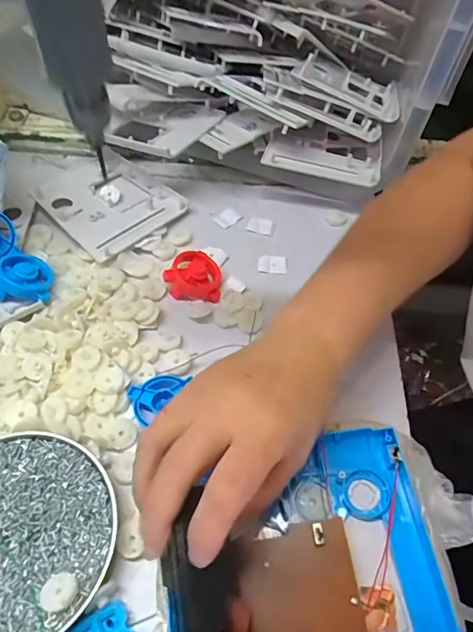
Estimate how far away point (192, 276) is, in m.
0.429
